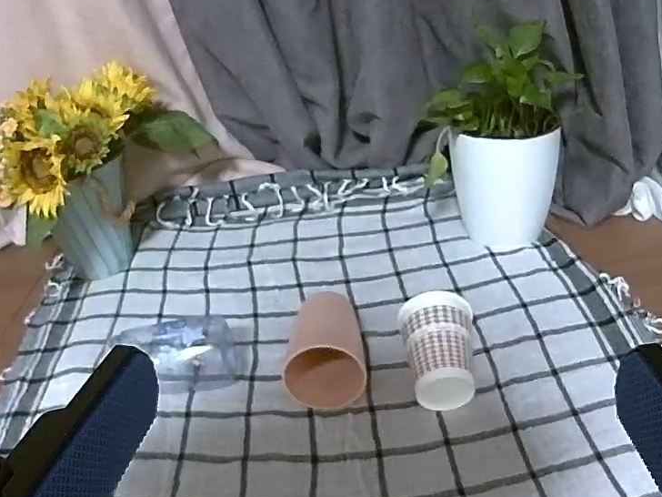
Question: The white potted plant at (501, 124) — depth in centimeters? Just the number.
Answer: 66.0

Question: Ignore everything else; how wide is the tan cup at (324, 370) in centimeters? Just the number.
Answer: 6.5

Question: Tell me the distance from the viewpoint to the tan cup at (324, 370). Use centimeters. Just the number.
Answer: 50.8

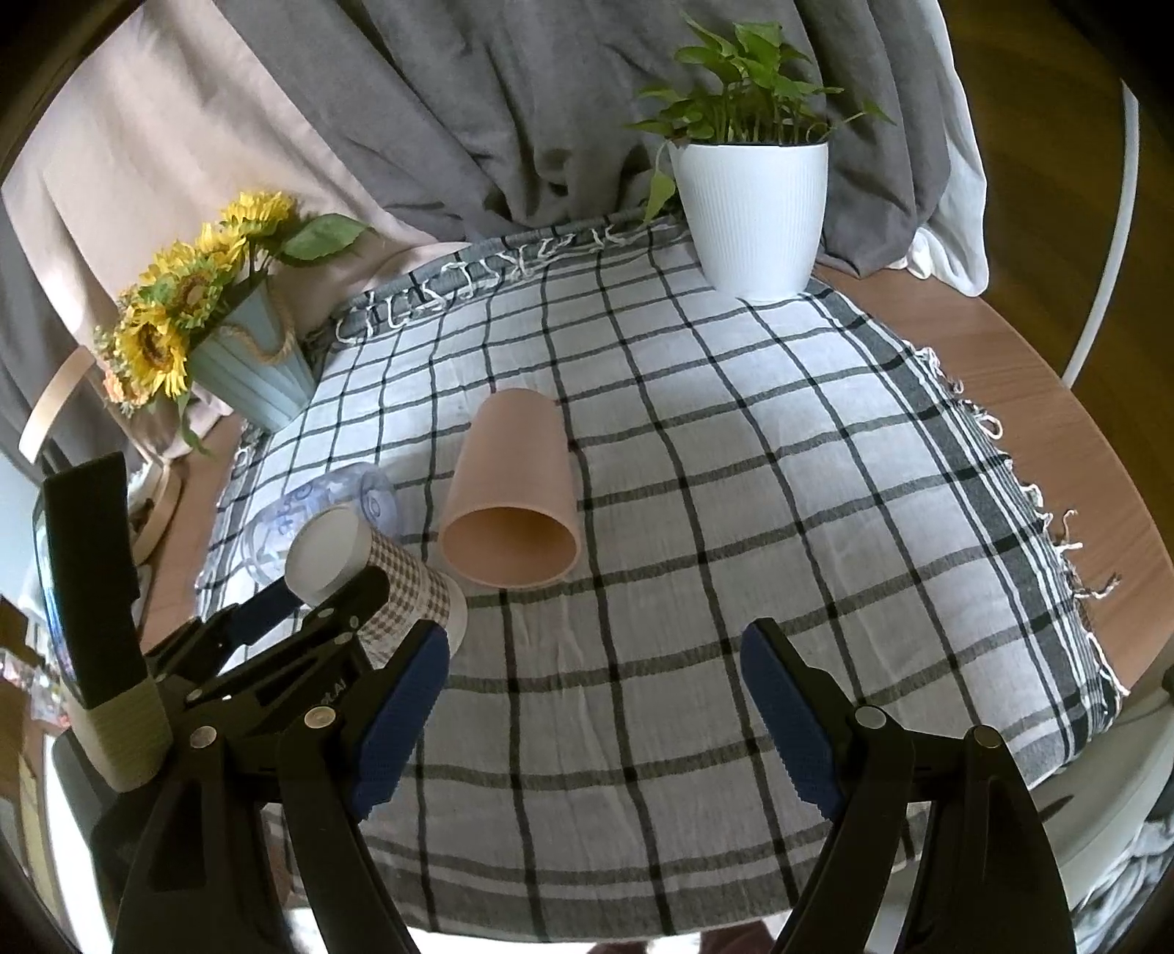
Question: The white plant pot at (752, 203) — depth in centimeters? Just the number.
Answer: 28.3

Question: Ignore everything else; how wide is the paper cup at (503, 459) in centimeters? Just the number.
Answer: 6.5

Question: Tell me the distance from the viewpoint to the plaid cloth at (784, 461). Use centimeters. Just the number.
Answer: 26.6

